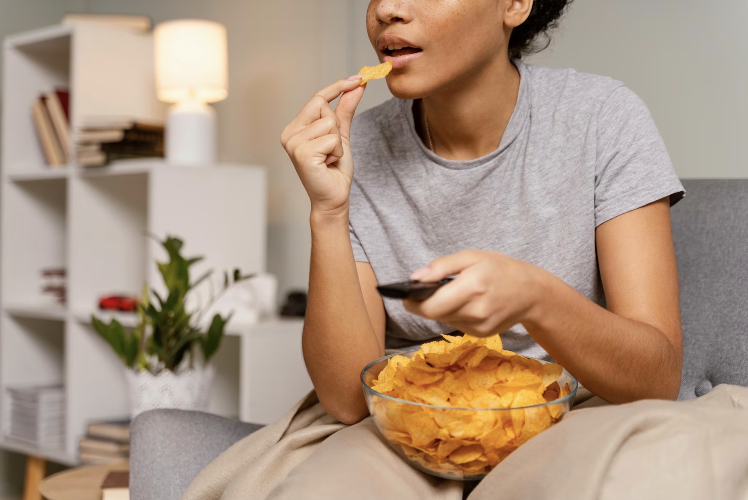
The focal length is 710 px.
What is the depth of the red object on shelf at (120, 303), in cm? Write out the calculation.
Edge pixels: (98, 301), (138, 304)
True size ≈ 12.9 cm
Size in the image = √((138 − 98)² + (304 − 301)²) = 40 px
Distance = focal length × true size ÷ size in the image = 710 × 12.9 ÷ 40 = 229.0 cm
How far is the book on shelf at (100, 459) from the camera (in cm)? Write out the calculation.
Edge pixels: (78, 457), (127, 461)
True size ≈ 14.9 cm
Size in the image = √((127 − 78)² + (461 − 457)²) = 49 px
Distance = focal length × true size ÷ size in the image = 710 × 14.9 ÷ 49 = 215.9 cm
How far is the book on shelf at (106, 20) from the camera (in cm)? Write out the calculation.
Edge pixels: (62, 19), (152, 24)
True size ≈ 31.7 cm
Size in the image = √((152 − 62)² + (24 − 19)²) = 90 px
Distance = focal length × true size ÷ size in the image = 710 × 31.7 ÷ 90 = 250.1 cm
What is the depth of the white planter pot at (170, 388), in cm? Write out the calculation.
Edge pixels: (128, 391), (210, 386)
True size ≈ 20.4 cm
Size in the image = √((210 − 128)² + (391 − 386)²) = 82 px
Distance = focal length × true size ÷ size in the image = 710 × 20.4 ÷ 82 = 176.6 cm
